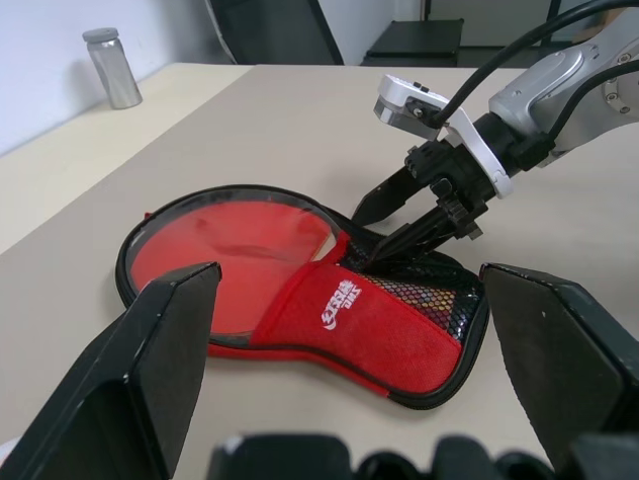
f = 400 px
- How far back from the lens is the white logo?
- 26.1cm from the camera.
